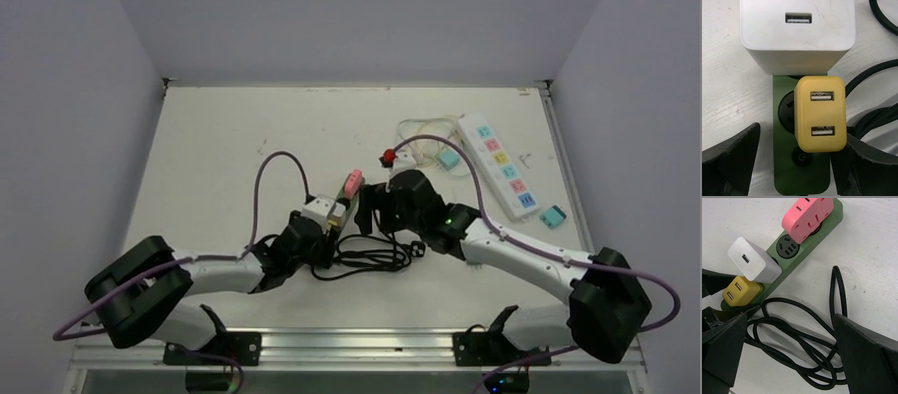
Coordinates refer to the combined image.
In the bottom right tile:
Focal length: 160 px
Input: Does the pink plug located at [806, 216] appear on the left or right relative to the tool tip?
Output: right
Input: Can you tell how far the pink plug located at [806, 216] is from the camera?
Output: 7.0 in
